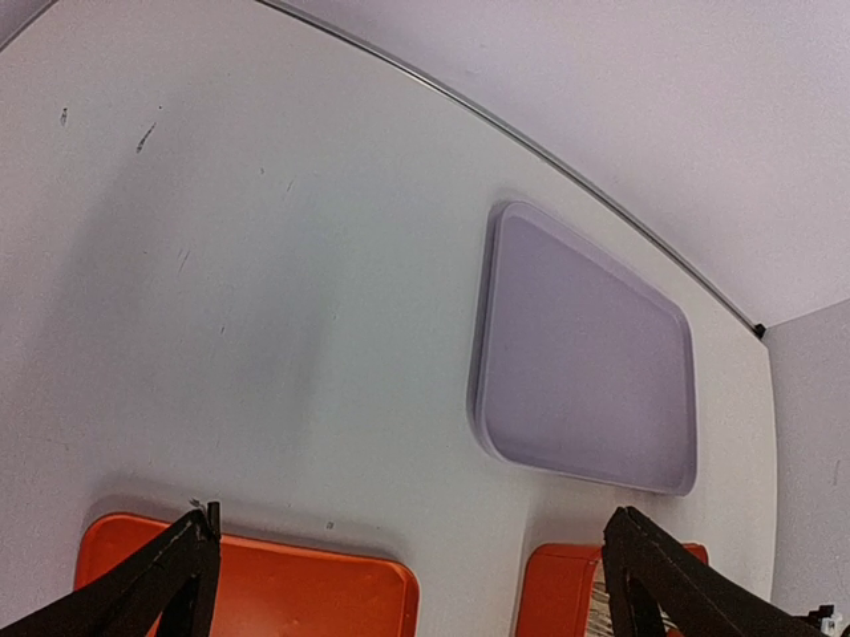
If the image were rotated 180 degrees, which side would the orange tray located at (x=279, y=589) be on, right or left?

right

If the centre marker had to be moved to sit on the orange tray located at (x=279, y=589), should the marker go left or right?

left

